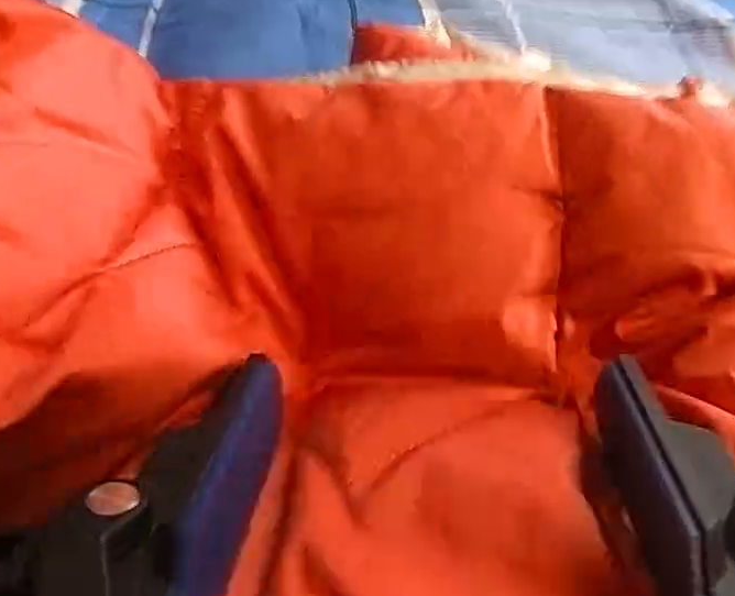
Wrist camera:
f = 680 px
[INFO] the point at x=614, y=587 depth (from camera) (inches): 3.3
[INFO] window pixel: no window visible
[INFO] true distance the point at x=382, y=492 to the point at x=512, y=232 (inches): 2.1
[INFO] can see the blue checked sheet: yes
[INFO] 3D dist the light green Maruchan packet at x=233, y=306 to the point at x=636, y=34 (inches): no light green Maruchan packet visible
